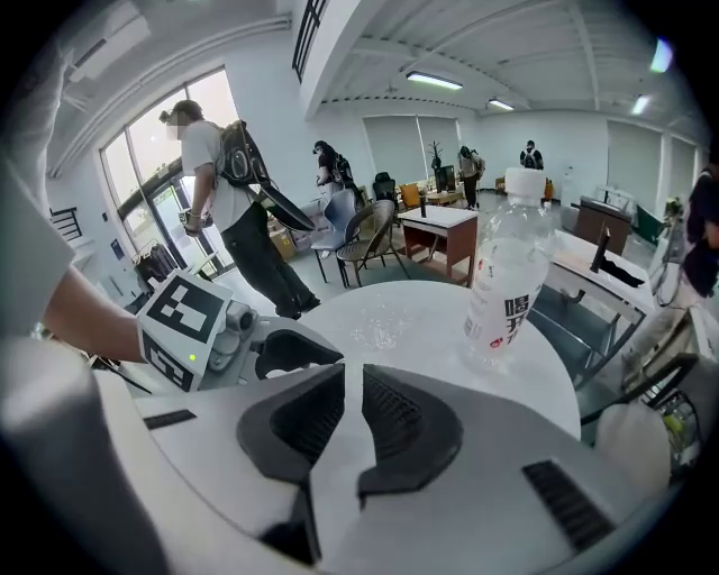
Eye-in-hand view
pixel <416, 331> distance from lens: 27 centimeters
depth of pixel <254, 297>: 221 centimeters
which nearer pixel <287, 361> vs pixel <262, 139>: pixel <287, 361>
